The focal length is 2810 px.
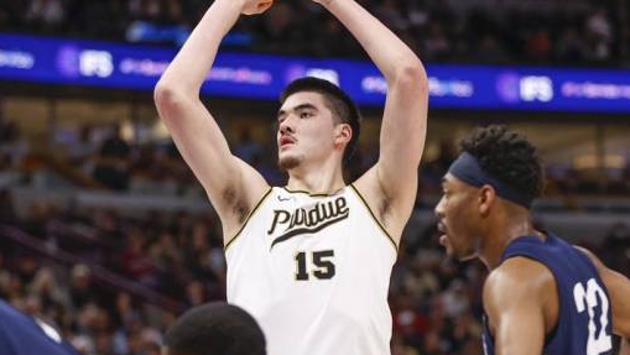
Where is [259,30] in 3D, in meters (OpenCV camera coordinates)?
(-0.99, -2.62, 49.99)

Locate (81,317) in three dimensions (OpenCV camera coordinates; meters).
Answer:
(-2.64, 1.58, 31.63)

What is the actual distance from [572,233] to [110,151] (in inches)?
349

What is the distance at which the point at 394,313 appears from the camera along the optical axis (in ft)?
126

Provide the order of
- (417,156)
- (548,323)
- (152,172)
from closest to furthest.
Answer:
(548,323), (417,156), (152,172)

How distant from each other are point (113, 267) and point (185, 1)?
11.4m

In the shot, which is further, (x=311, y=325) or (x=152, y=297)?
(x=152, y=297)

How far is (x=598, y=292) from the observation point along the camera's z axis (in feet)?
30.7

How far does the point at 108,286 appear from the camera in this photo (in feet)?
122

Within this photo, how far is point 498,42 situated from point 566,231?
4.18 meters

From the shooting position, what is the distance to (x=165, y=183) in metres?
46.9

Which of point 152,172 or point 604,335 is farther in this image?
point 152,172

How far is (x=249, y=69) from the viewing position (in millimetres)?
48824

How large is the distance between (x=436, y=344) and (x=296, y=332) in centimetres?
2494

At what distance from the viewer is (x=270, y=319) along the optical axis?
33.4 ft

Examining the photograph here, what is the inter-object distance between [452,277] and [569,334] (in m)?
32.7

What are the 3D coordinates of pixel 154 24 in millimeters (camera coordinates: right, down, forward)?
(-2778, -2650, 48500)

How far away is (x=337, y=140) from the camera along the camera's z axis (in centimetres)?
1105

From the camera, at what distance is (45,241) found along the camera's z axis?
3833 cm

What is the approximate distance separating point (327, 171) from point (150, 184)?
36.0 m

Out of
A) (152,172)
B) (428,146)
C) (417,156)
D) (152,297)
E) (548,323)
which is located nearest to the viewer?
(548,323)

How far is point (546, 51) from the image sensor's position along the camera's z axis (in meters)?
52.8
